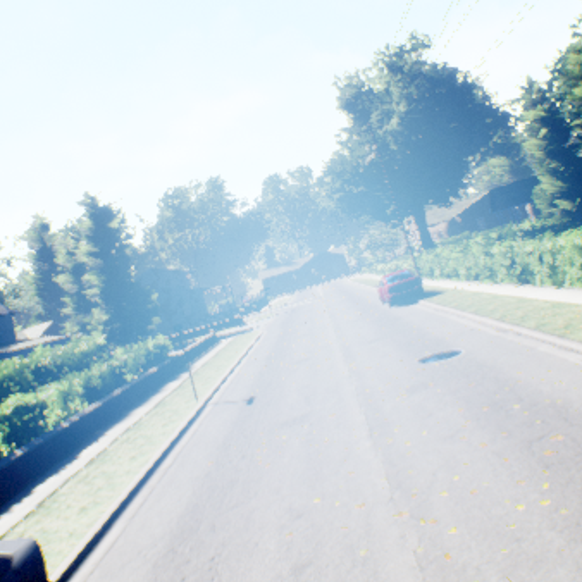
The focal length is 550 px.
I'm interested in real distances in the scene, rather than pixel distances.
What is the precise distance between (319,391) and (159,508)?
5938 mm

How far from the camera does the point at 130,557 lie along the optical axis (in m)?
7.87

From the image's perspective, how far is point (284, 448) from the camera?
1064cm

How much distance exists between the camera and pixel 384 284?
2965cm

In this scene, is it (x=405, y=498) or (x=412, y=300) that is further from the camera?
(x=412, y=300)

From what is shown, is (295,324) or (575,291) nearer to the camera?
(575,291)

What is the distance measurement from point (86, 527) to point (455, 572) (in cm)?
597

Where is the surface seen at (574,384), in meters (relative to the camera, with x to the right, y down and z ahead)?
(4.58, 1.42, 9.71)

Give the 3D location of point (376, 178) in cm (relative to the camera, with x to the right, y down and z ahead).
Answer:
(855, -1175, 5563)

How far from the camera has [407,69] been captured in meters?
54.0

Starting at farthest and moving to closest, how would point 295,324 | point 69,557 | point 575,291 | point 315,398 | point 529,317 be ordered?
point 295,324 > point 575,291 > point 529,317 > point 315,398 > point 69,557

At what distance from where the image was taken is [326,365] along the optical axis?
1792 cm

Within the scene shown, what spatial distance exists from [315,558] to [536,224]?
42595 mm

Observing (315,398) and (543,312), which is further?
(543,312)

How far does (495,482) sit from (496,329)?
9681mm

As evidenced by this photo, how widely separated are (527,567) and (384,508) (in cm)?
205

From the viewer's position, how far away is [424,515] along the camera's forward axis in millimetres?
6739

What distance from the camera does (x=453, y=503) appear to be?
683cm

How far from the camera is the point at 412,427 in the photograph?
9.80 metres

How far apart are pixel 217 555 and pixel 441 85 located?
61066 mm

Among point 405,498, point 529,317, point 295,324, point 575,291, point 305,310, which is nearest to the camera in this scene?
point 405,498

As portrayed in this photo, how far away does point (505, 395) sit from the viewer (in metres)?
10.2

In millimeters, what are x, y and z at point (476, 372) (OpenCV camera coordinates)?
(3783, 1572, 12141)
